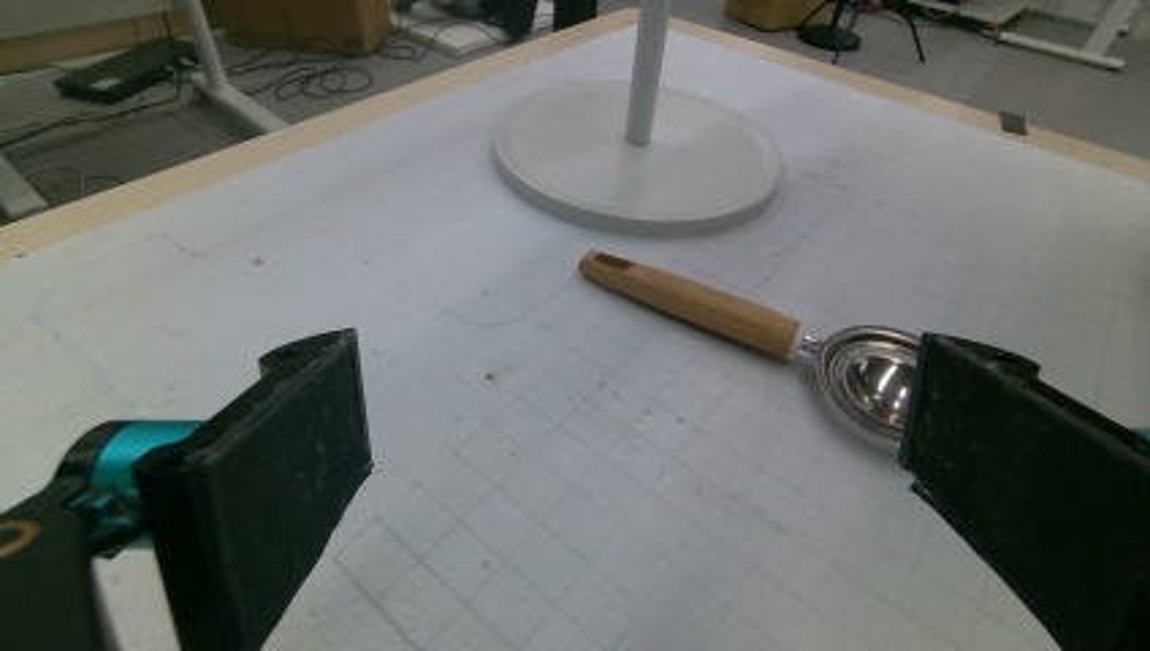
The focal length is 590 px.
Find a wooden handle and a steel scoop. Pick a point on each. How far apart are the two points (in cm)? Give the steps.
Wooden handle: at (682, 297), depth ≈ 30.0 cm
Steel scoop: at (863, 359), depth ≈ 28.1 cm
Offset in the image plane ≈ 9.0 cm
Depth offset = 30.0 - 28.1 = 1.9 cm
Straight-line distance = sqrt(offset in the image plane^2 + depth offset^2) = sqrt(9.0^2 + 1.9^2) = 9.2 cm
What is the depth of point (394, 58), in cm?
203.1
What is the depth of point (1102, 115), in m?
2.12
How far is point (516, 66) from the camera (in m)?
0.54
